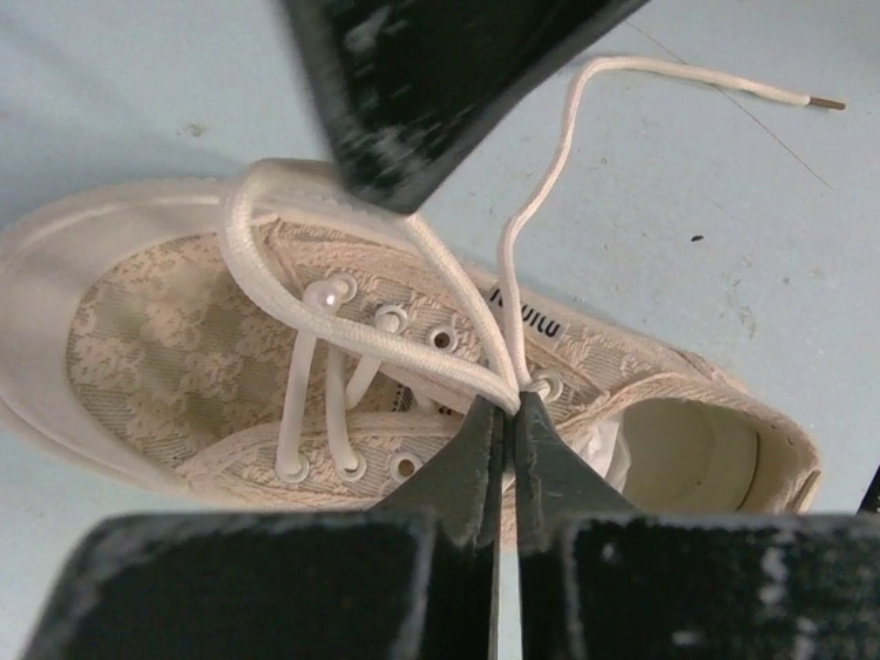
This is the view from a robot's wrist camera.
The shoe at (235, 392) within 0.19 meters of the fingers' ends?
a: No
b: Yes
b: Yes
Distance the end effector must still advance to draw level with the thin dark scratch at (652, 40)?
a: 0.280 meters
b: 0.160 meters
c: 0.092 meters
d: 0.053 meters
b: 0.160 meters
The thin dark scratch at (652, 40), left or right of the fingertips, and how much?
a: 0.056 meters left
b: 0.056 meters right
b: 0.056 meters right
